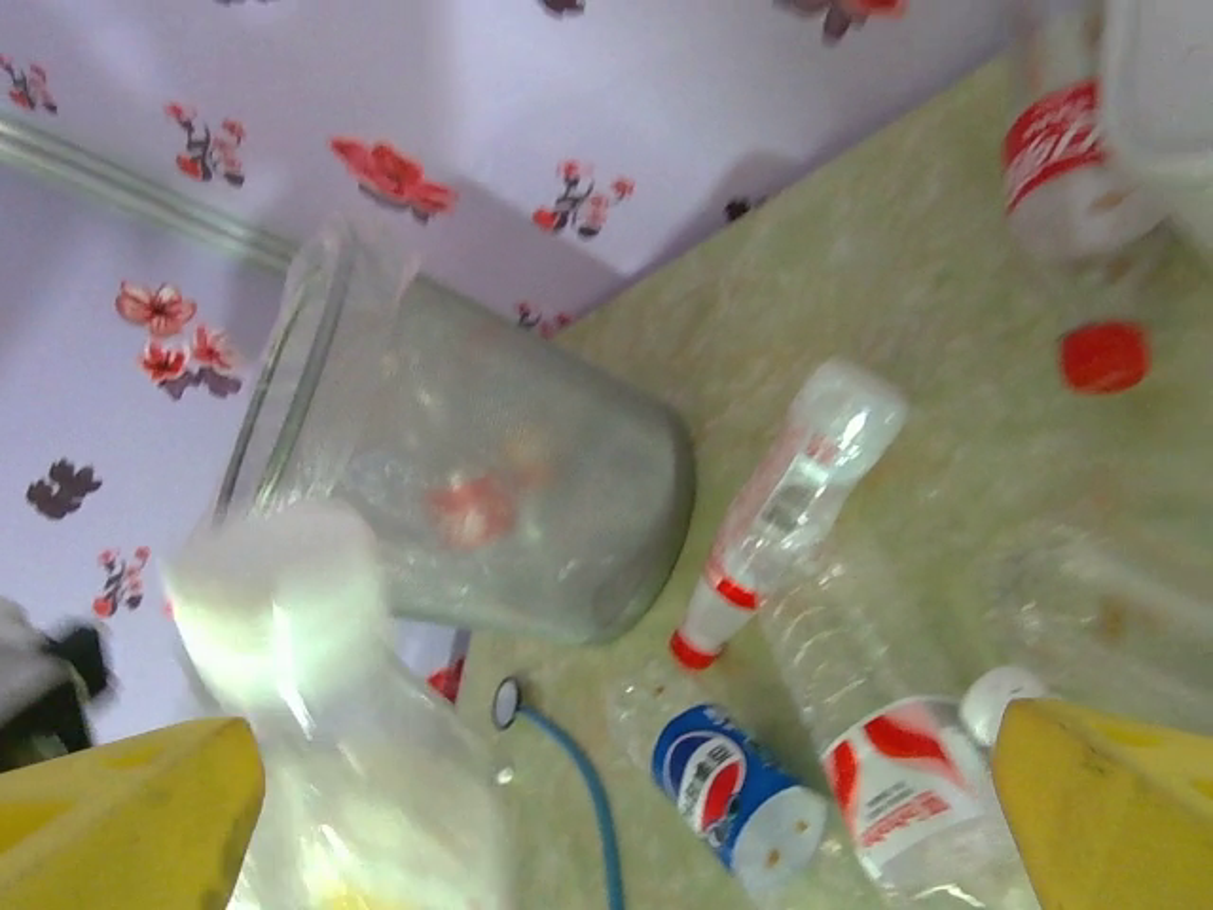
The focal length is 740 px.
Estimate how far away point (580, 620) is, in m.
0.53
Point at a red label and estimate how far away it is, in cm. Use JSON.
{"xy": [1054, 141], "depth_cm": 31.2}
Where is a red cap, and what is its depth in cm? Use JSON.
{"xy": [1105, 355], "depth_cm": 28.7}
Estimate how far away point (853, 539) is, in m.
0.41
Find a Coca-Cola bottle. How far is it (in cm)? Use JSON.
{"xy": [1088, 228], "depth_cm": 32.5}
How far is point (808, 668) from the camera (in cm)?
33.0
